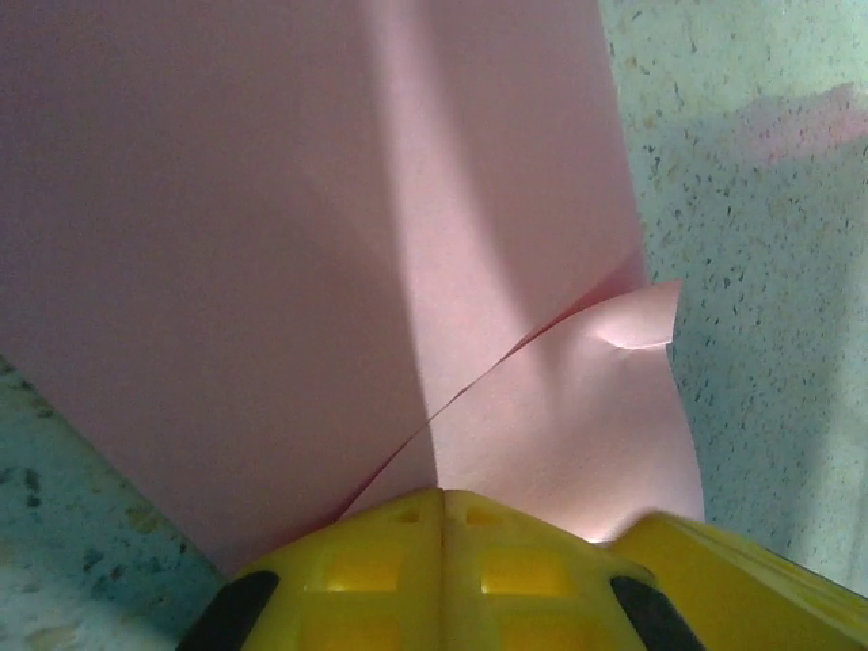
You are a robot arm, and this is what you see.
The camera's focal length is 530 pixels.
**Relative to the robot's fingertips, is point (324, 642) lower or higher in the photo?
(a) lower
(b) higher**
(a)

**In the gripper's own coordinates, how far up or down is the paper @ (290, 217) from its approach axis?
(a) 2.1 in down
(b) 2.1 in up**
(b)

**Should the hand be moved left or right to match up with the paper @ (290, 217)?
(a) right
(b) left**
(b)

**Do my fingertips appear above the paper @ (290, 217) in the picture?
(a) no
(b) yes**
(a)

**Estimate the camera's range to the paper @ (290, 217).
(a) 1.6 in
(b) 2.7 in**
(b)

